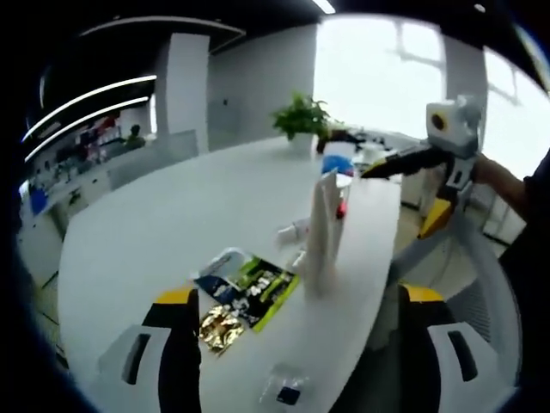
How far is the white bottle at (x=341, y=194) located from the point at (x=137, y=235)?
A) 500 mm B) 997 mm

A)

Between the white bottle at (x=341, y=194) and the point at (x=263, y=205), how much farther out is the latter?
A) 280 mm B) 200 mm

A)

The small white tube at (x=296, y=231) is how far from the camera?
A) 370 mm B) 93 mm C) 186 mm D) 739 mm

A)

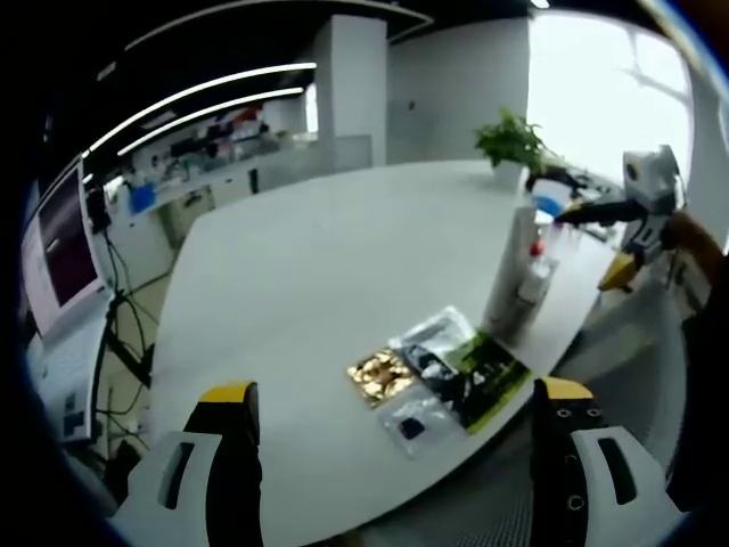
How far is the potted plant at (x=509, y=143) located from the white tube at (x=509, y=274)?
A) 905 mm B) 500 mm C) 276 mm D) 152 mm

A)

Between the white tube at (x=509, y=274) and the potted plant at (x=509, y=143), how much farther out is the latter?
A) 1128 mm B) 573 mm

B)

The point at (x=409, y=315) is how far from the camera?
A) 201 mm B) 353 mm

B)

